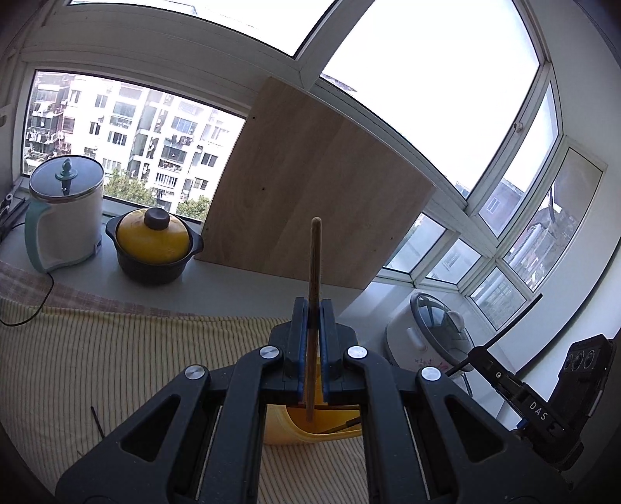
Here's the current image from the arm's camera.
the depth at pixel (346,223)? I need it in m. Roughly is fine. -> 0.59
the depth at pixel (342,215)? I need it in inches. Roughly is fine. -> 23
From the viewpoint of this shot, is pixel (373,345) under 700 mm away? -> Yes
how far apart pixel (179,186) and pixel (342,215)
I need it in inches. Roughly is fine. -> 16
